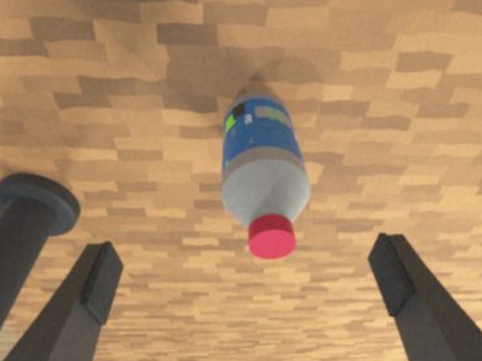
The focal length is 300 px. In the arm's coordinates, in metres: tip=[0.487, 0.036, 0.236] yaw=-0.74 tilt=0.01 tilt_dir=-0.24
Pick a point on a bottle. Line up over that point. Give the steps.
Bottle: pixel (262, 172)
Where the gripper would land: (235, 46)
Error right in the picture ~ 0.015 m
Error up in the picture ~ -0.043 m
Picture right, in the arm's axes = (cos(yaw), sin(yaw)) = (cos(-0.74), sin(-0.74)) = (0.738, -0.674)
Picture up, in the arm's axes = (-sin(yaw), cos(yaw)) = (0.674, 0.738)
Move = error right * picture right + error up * picture up = 0.015 * (0.738, -0.674) + (-0.043) * (0.674, 0.738) = (-0.018, -0.042) m
Goal = tip + move = (0.487, 0.036) + (-0.018, -0.042) = (0.469, -0.006) m
Distance to move = sqrt((-0.018)**2 + (-0.042)**2) = 0.046 m
Lined up already (within 0.02 m)? 0.046 >= 0.02, so no
